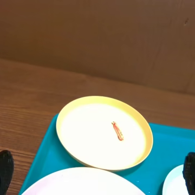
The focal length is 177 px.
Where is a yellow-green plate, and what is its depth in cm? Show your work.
Pixel: (104, 131)
Endpoints: (56, 122), (152, 143)
Span in the image = √((152 − 56)² + (143 − 122)²) = 98 px
Real span ≈ 18.2 cm
Depth = focal length × real span / span in the image = 177 × 18.2 / 98 = 32.9 cm
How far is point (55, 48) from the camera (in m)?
0.597
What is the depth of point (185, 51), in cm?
54.7
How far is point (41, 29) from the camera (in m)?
0.572
